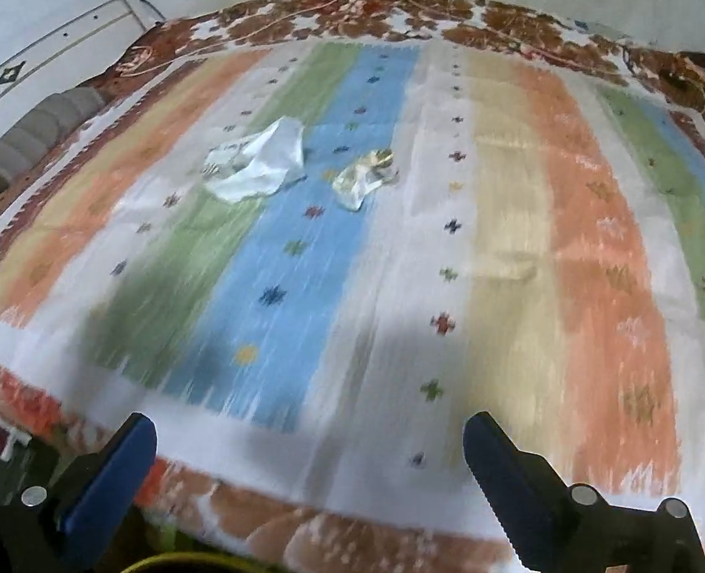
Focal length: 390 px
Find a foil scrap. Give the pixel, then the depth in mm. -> <366, 179>, 394 millimeters
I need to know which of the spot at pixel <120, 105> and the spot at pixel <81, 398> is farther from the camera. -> the spot at pixel <120, 105>
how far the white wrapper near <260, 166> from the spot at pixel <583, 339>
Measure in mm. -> approx. 346 millimeters
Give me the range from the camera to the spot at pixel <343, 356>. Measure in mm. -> approx. 282 millimeters
